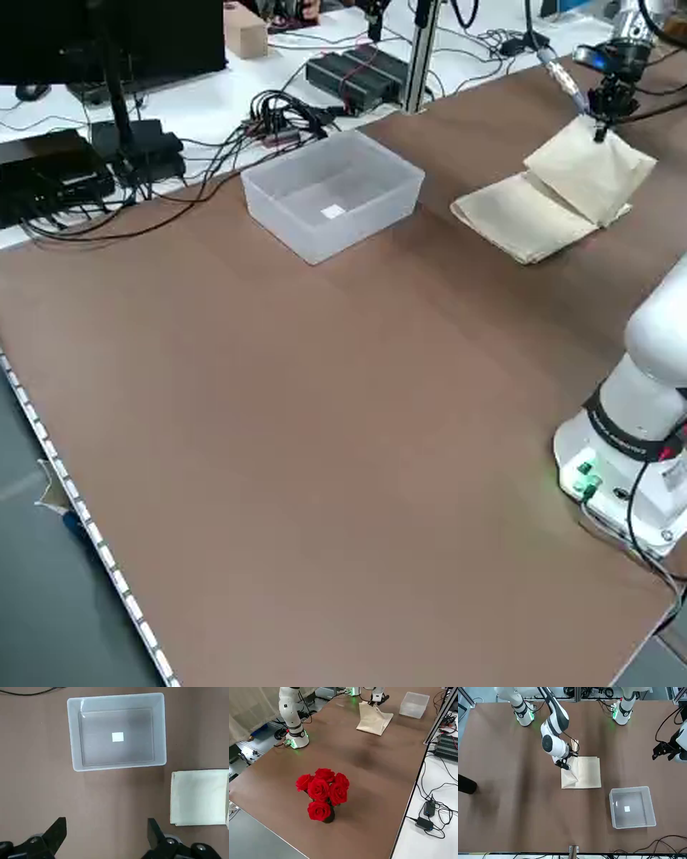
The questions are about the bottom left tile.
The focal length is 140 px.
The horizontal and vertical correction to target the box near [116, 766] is 8 millimetres right and 37 millimetres up.
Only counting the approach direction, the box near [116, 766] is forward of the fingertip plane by 342 millimetres.
